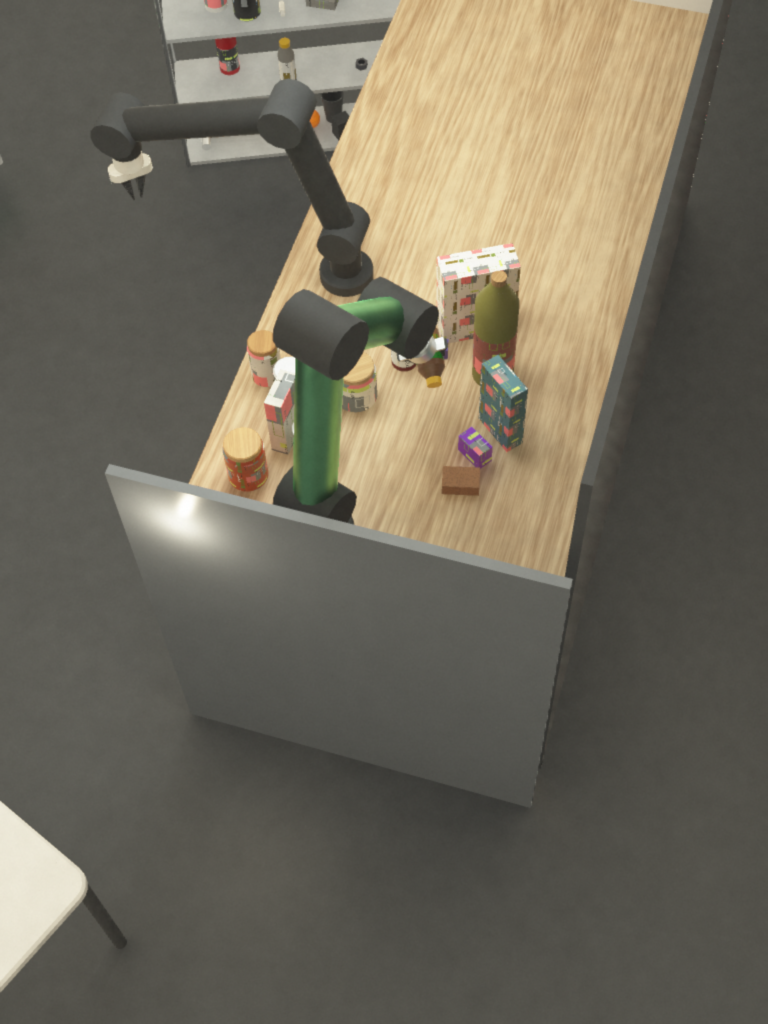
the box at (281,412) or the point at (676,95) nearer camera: box at (281,412)
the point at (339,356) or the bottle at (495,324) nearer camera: point at (339,356)
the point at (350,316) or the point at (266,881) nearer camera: point at (350,316)
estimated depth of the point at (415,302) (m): 2.6
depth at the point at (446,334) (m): 3.0
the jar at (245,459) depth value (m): 2.8
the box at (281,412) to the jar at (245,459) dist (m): 0.1
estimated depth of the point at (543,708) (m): 2.8
